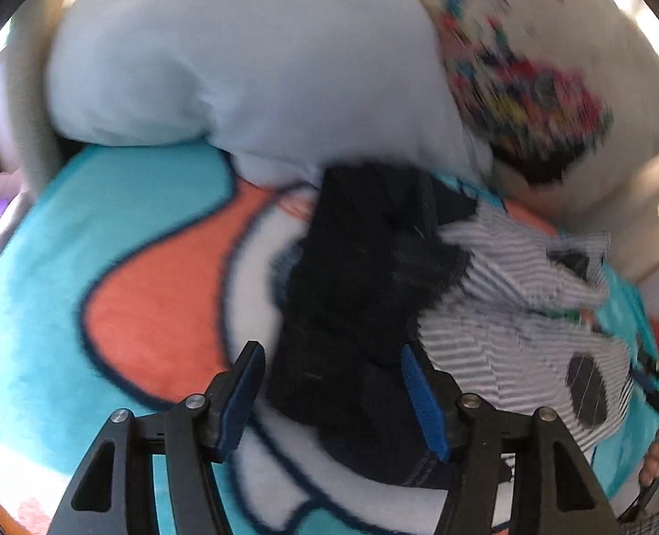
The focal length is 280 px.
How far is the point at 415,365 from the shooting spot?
95mm

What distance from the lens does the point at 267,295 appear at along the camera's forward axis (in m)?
0.144

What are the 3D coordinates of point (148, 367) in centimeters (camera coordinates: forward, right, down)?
(10.3, -8.5, 4.6)

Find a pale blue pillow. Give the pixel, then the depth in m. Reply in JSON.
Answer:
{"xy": [247, 72], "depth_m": 0.125}

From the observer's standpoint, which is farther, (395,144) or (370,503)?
(395,144)

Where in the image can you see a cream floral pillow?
(538,76)

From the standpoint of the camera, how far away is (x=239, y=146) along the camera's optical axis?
0.179 m

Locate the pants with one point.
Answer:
(507, 332)

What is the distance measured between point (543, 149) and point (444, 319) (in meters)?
0.203

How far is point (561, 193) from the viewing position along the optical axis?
230 mm

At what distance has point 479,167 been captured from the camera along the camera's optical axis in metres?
0.255

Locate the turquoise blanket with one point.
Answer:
(67, 251)

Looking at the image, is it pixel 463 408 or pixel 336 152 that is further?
pixel 336 152

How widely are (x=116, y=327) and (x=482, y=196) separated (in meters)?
0.331

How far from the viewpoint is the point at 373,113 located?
0.537ft

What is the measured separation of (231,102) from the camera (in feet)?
0.465

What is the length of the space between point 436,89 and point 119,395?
277mm

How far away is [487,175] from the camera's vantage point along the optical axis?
26.7 centimetres

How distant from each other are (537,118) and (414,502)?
29.3 cm

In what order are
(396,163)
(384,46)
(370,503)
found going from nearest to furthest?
(370,503) < (384,46) < (396,163)

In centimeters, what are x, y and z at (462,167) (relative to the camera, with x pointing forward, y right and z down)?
(24.9, 13.7, -10.5)
